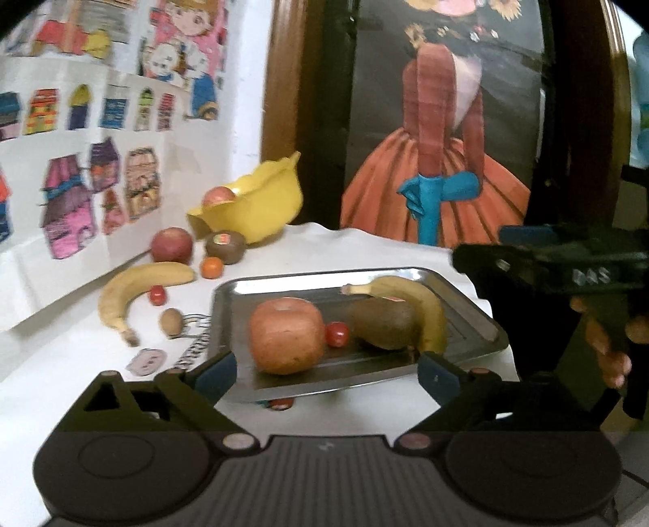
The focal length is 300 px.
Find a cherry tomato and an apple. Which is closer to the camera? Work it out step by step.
Cherry tomato: at (336, 332), depth ≈ 28.0 cm
Apple: at (287, 343), depth ≈ 22.3 cm
Comparison: 22.3 < 28.0
Closer: apple
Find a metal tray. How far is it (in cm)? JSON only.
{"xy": [474, 335], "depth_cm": 30.5}
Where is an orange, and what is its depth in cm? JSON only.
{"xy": [210, 266], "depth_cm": 39.3}
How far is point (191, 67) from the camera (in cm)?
38.8
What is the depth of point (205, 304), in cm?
33.9
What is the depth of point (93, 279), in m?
0.283
